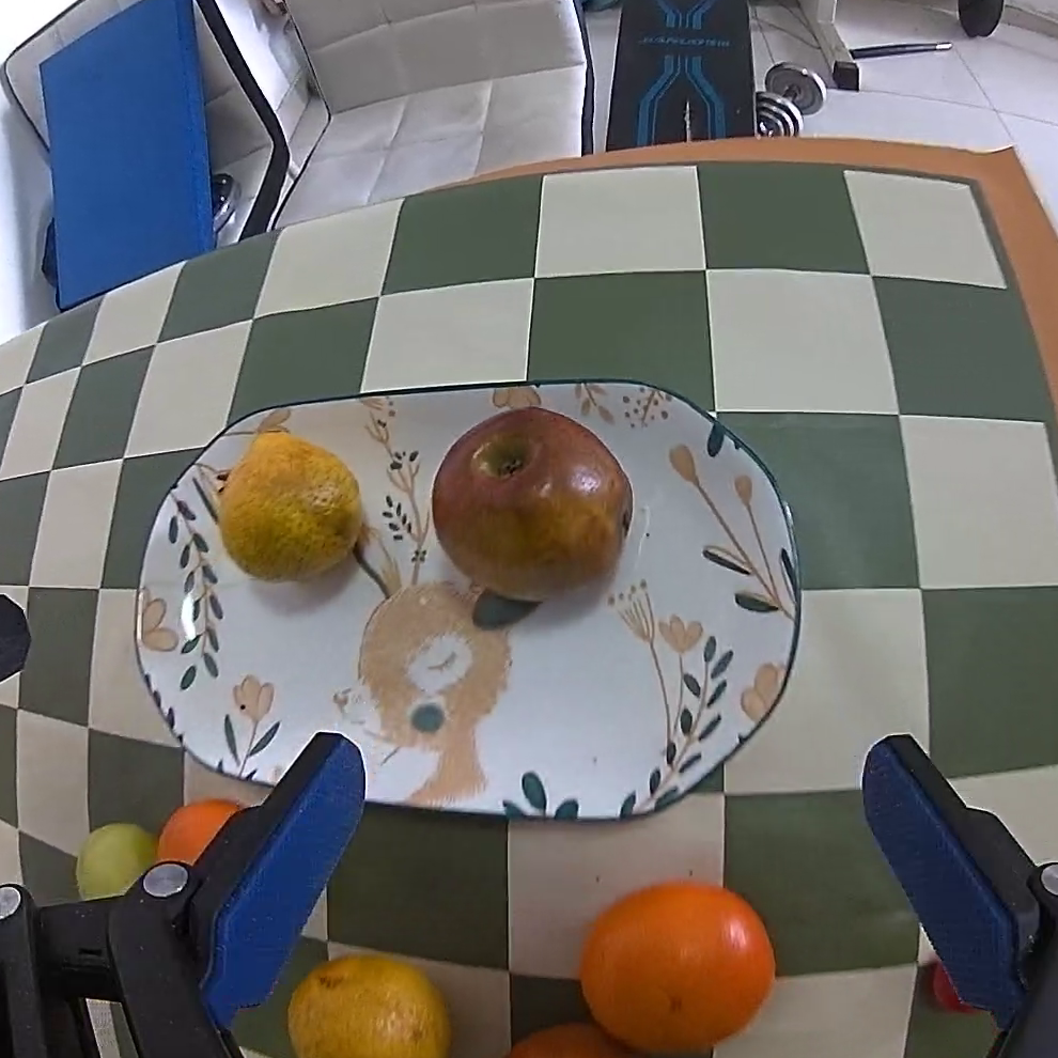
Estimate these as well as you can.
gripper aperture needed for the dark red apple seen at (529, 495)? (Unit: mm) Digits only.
61
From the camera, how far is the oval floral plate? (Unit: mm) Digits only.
231
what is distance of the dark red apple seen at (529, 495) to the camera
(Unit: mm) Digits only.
193
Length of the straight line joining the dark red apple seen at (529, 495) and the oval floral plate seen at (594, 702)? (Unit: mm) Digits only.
81
